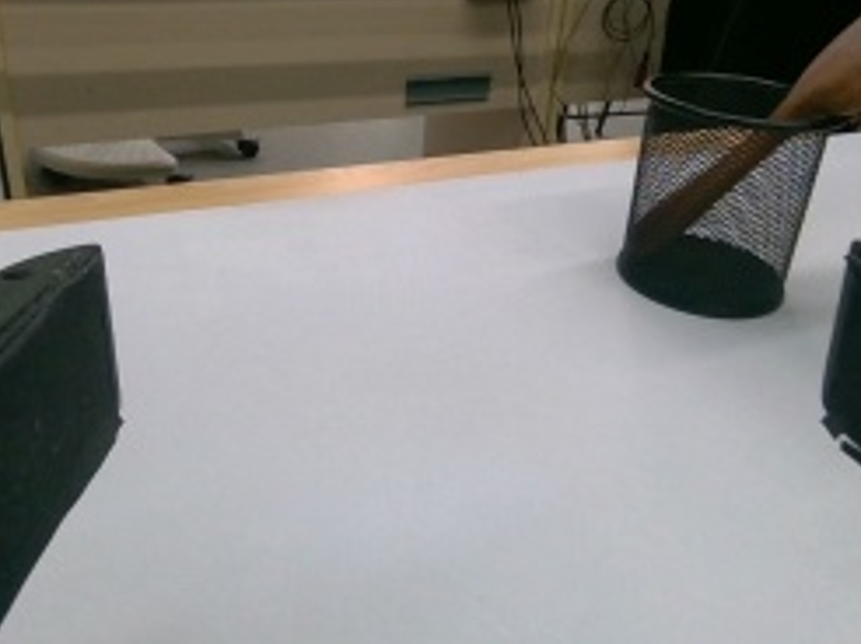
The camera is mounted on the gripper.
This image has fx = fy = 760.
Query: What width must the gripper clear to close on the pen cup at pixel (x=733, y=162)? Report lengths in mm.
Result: approx. 74mm
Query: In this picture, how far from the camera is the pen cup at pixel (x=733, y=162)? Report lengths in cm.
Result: approx. 33.1cm
